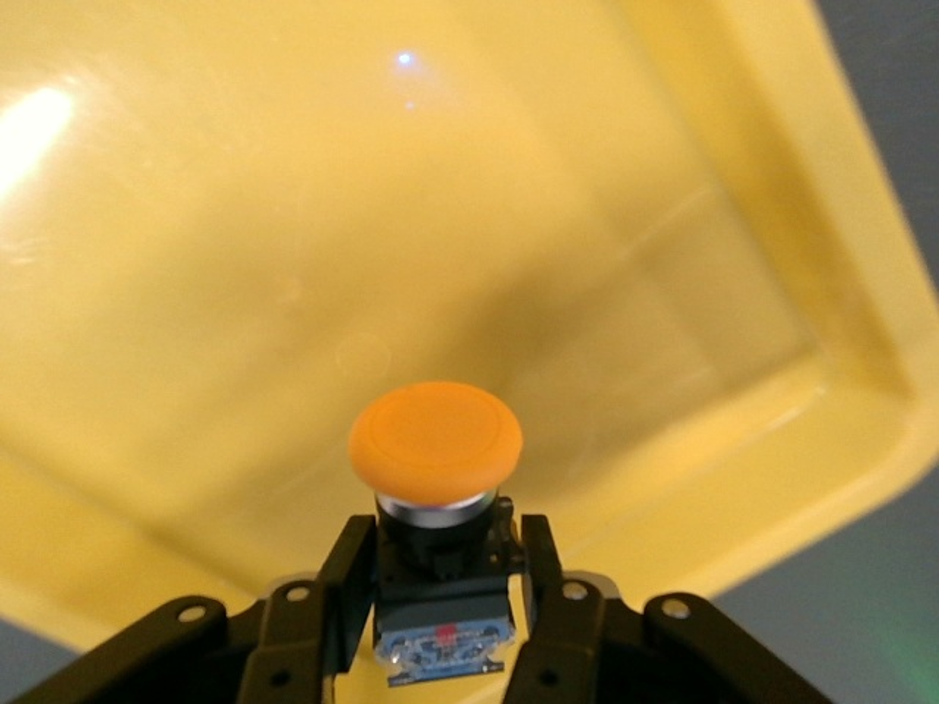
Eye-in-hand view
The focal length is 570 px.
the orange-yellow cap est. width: 3.9 centimetres
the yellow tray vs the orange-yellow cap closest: the orange-yellow cap
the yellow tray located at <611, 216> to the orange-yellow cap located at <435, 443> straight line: 7.9 centimetres
